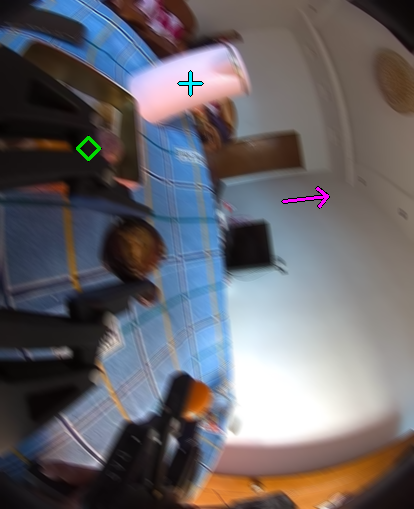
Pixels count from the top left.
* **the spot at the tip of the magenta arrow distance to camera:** 252.7 cm
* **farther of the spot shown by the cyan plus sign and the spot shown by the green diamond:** the spot shown by the cyan plus sign
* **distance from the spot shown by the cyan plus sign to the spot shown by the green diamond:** 31.4 cm
